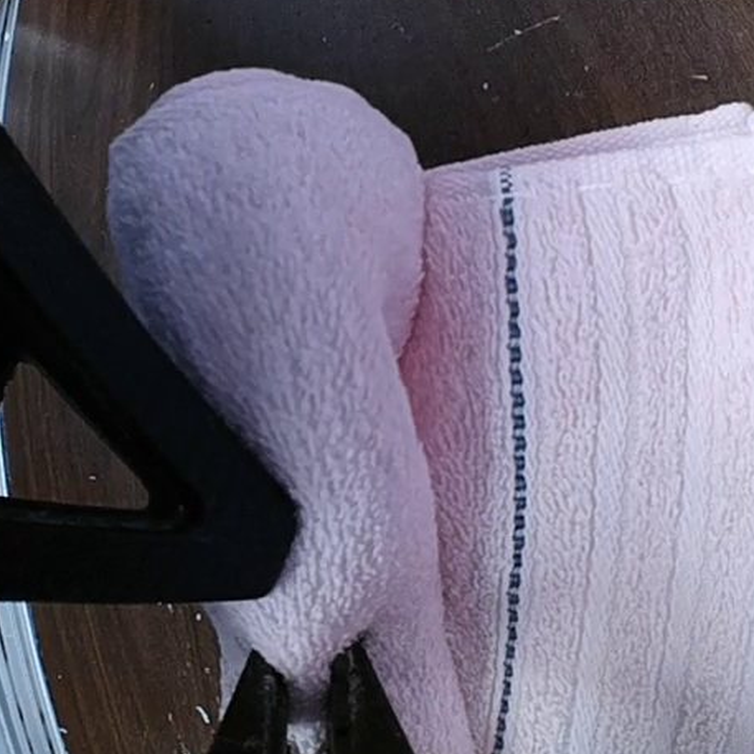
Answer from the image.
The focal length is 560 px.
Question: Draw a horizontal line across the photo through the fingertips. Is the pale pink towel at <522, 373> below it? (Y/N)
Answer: N

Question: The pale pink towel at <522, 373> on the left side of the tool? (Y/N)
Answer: N

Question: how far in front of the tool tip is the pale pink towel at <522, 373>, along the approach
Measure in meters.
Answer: 0.022 m

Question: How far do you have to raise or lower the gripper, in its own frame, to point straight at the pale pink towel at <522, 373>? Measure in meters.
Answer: up: 0.049 m

